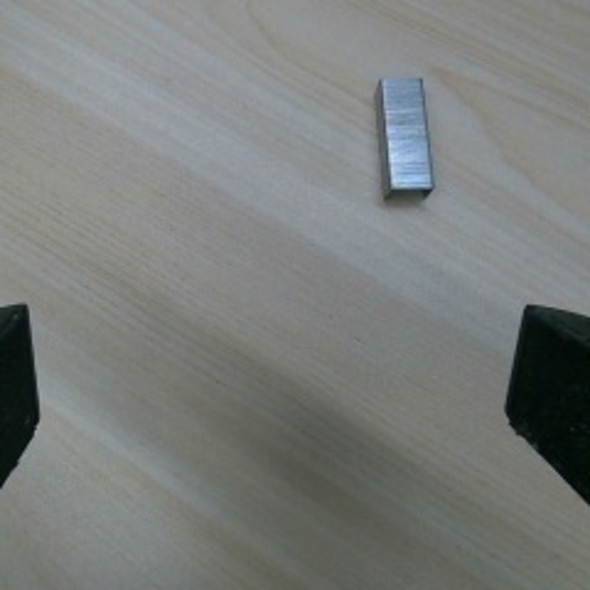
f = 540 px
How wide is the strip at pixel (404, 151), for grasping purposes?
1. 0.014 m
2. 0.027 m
1
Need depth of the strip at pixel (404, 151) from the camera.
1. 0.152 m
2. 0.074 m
1
